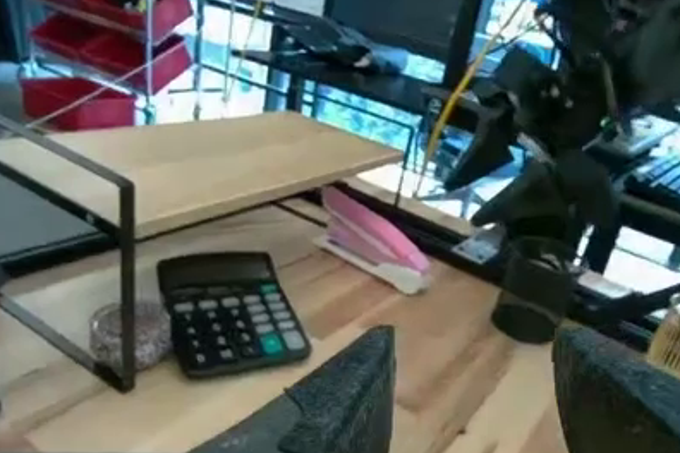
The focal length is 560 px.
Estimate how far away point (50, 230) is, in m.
0.63
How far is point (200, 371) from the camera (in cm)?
48.1
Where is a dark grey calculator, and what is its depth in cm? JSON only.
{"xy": [237, 335], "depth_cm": 51.9}
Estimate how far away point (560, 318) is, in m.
0.68
